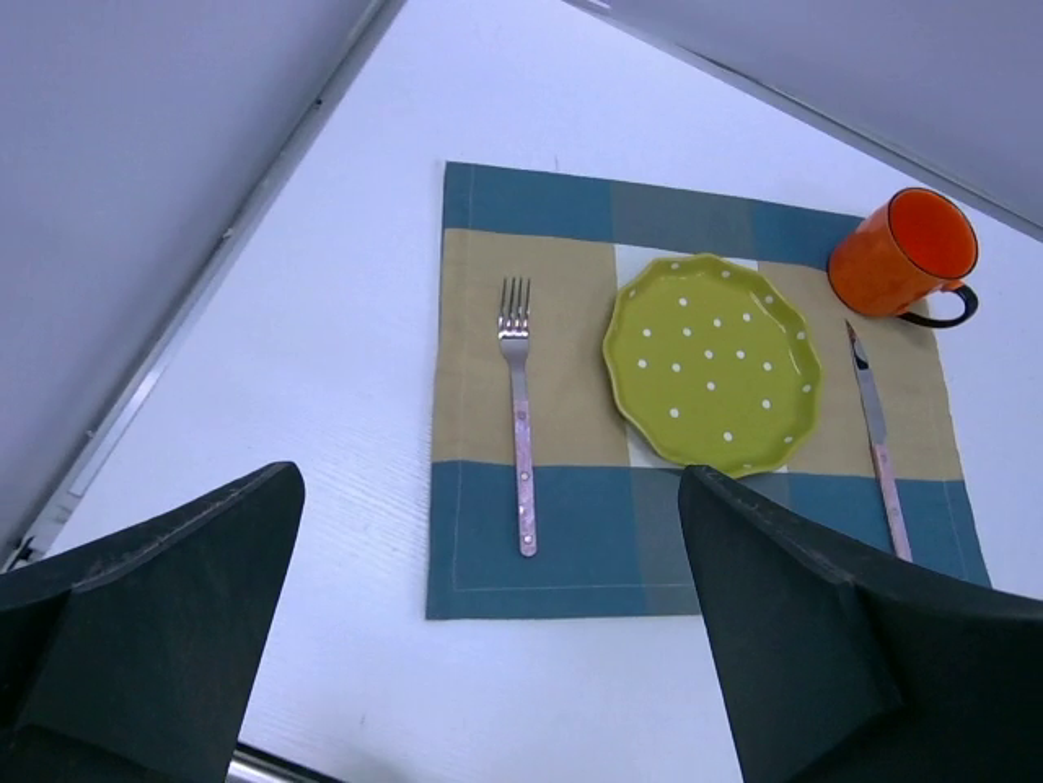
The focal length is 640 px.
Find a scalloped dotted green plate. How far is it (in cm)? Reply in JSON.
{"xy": [714, 362], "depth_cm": 53.2}
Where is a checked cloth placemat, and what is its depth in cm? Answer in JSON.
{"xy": [489, 392], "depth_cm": 48.9}
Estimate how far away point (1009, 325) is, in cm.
62.2
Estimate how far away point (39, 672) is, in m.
0.067
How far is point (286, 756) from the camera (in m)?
0.393
